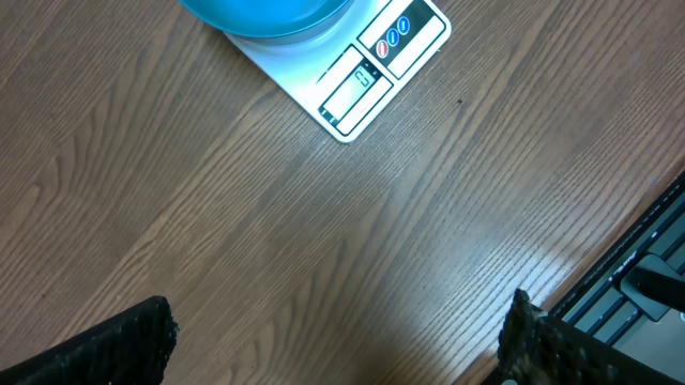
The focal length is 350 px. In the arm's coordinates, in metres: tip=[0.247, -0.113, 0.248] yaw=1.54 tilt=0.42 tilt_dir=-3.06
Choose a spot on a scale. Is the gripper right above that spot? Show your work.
Scale: at (344, 68)
Spot straight below the gripper: (354, 217)
Offset right in the picture ≈ -0.011 m
Offset up in the picture ≈ 0.142 m
Picture right, in the arm's axes = (cos(yaw), sin(yaw)) = (cos(1.54), sin(1.54)) = (0.031, 1.000)
Picture up, in the arm's axes = (-sin(yaw), cos(yaw)) = (-1.000, 0.031)
Move = offset right * picture right + offset up * picture up = -0.011 * (0.031, 1.000) + 0.142 * (-1.000, 0.031) = (-0.142, -0.007) m
Goal = tip + move = (0.247, -0.113) + (-0.142, -0.007) = (0.105, -0.120) m
Distance to move = sqrt((-0.142)^2 + (-0.007)^2) = 0.142 m
Lined up (within 0.02 m)? 0.142 >= 0.02, so no
